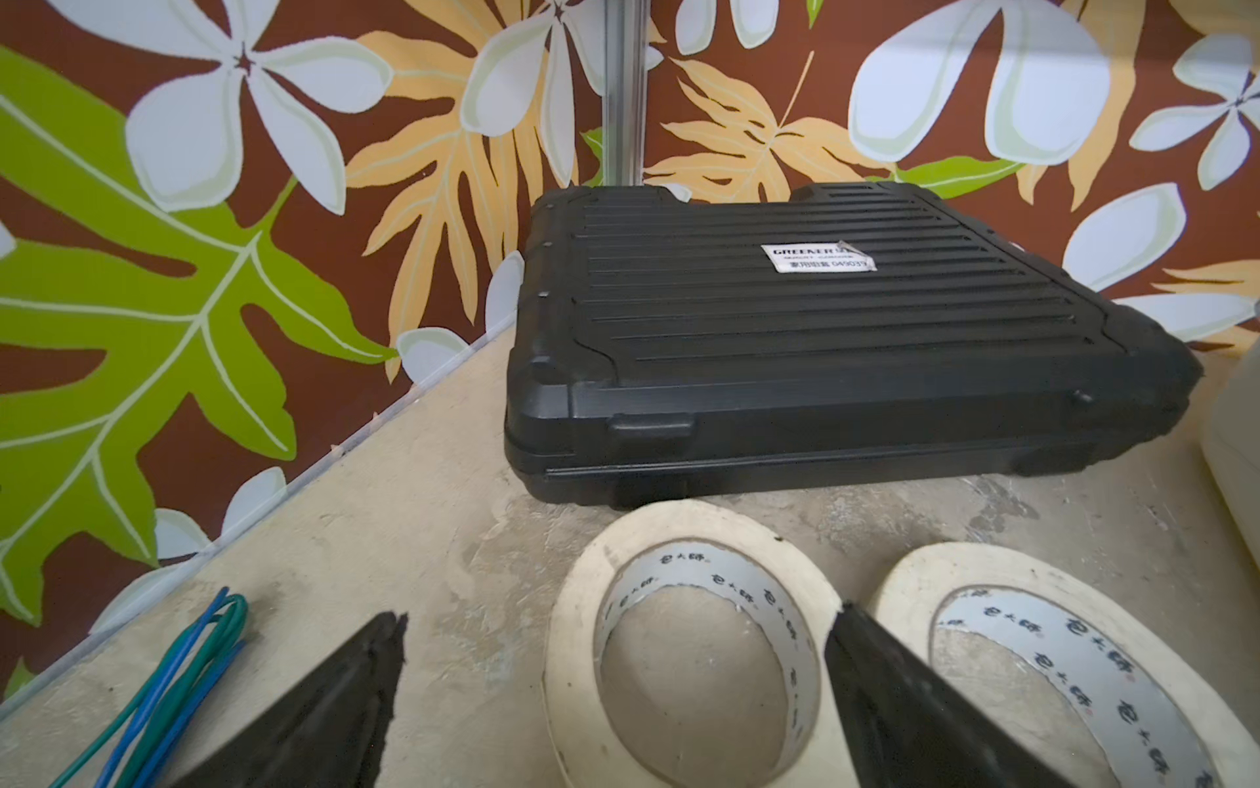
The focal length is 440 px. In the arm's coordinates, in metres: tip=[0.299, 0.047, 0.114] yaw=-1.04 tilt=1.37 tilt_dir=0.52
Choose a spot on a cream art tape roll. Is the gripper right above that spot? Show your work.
Cream art tape roll: pixel (1078, 628)
Going straight down, the gripper lands at: (617, 743)
Offset right in the image: about 0.176 m
Offset up in the image: about 0.033 m
Image right, in the arm's axes = (cos(yaw), sin(yaw)) = (cos(-1.04), sin(-1.04)) = (0.506, -0.862)
Image up, in the arm's axes = (-sin(yaw), cos(yaw)) = (0.862, 0.506)
Move = offset right * image right + offset up * image up = 0.176 * (0.506, -0.862) + 0.033 * (0.862, 0.506) = (0.118, -0.135) m
Goal = tip + move = (0.299, 0.047) + (0.118, -0.135) = (0.417, -0.088) m
Distance to move = sqrt(0.118^2 + (-0.135)^2) = 0.179 m
Lined up (within 0.02 m)? 0.179 >= 0.02, so no
